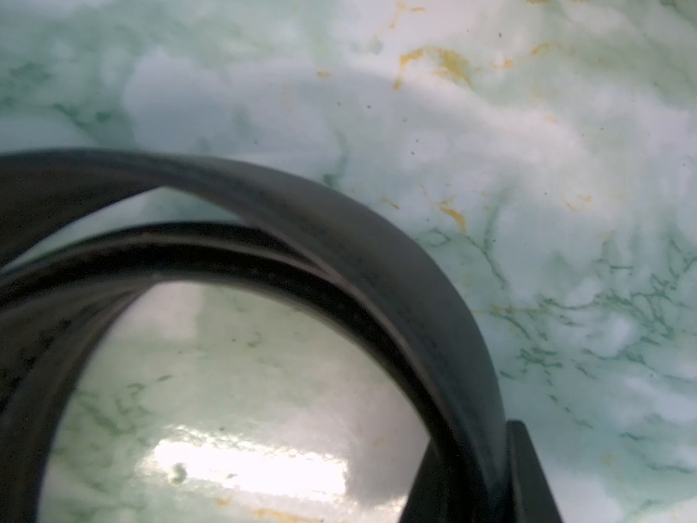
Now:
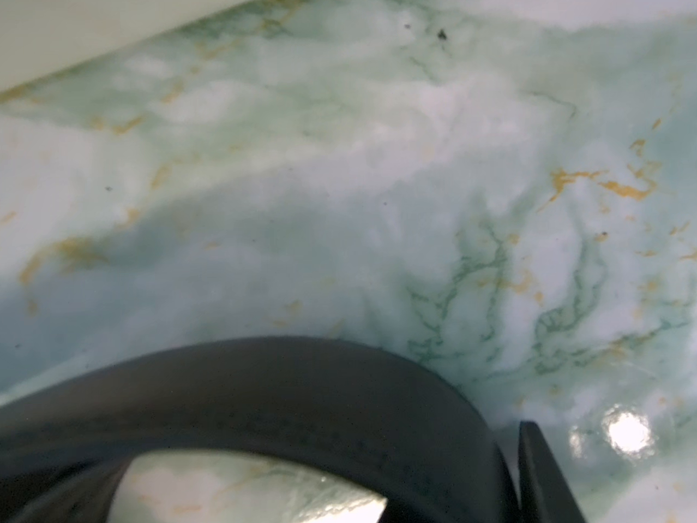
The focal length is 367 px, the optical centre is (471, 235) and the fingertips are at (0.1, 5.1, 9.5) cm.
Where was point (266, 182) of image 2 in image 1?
[611, 98]
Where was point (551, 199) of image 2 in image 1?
out of view
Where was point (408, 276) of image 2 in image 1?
[674, 226]
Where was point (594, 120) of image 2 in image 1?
out of view
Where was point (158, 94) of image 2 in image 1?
out of view
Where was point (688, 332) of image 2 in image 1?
out of view
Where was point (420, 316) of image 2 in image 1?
[669, 260]
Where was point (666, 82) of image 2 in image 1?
out of view
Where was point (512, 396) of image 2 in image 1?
out of view
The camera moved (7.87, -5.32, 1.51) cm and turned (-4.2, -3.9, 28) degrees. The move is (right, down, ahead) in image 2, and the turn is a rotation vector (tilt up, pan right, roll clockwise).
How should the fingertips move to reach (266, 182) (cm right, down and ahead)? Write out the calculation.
In image 1: (611, 98)
Lens distortion: small
Without the rotation = (611, 98) rotated by (4.2, 3.9, -28) degrees = (552, 4)
Parallax in x = 552 - 266 = 286 px
Pixels from centre = 552 - 471 = 81 px
Depth = (focal length * move right - pixels from centre * move ahead) / parallax = (367 * 7.87 - 81 * 1.51) / 286 = (2888.29 - 122.31) / 286 = 2765.98 / 286 = 9.7 cm
Right of the camera = (x - centre x) * depth / focal length = (266 - 471) * 9.7 / 367 = -5.4 cm
Down from the camera = (y - centre y) * depth / focal length = (182 - 235) * 9.7 / 367 = -1.4 cm
Offset = (right, down, depth) - fingertips = (-5.4, -1.4, 9.7) - (0.1, 5.1, 9.5) = (-5.5, -6.5, 0.2) cm
Between the fingers? no
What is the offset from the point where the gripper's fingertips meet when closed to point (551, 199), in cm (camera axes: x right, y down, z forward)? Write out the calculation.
In image 1: out of view, so can't triangulate
Depth: about 9.8 cm
Right of the camera = (x - centre x) * depth / focal length = (551 - 471) * 9.8 / 367 = 2.1 cm
Down from the camera = (y - centre y) * depth / focal length = (199 - 235) * 9.8 / 367 = -1.0 cm
Offset = (right, down, depth) - fingertips = (2.1, -1.0, 9.8) - (0.1, 5.1, 9.5) = (2.0, -6.1, 0.3) cm
Between the fingers? no
